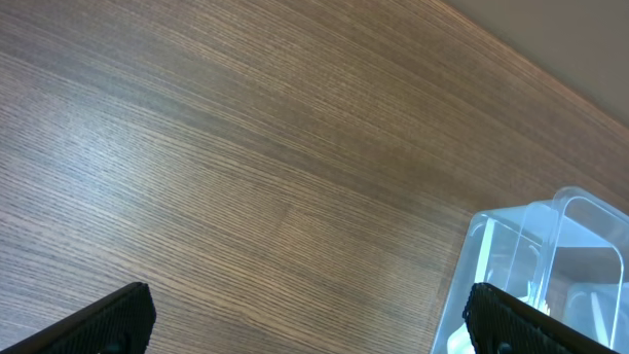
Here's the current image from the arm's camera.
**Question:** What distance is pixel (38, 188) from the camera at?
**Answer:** Along the camera's viewing axis, pixel (38, 188) is 0.231 m out.

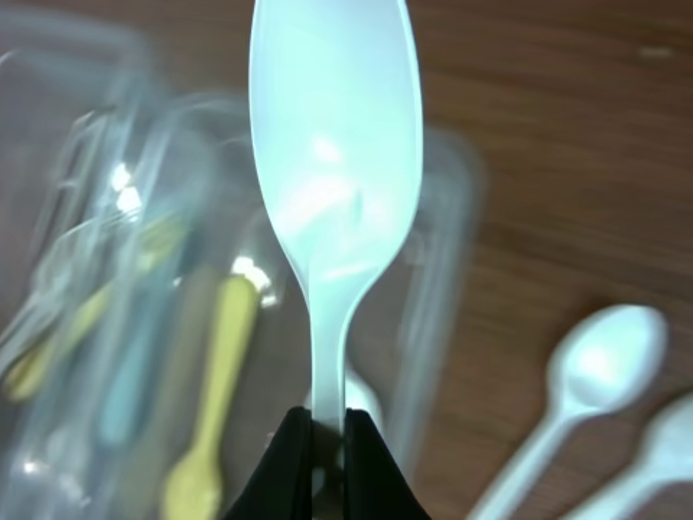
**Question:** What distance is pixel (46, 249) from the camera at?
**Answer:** Along the camera's viewing axis, pixel (46, 249) is 0.306 m out.

